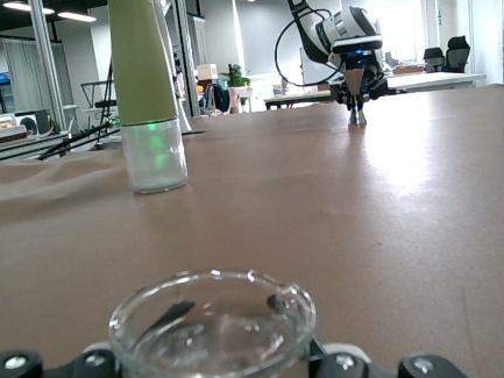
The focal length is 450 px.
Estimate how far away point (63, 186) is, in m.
0.623
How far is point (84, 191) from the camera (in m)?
0.586
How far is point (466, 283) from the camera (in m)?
0.234
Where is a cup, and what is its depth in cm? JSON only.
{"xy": [211, 343], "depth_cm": 13.4}
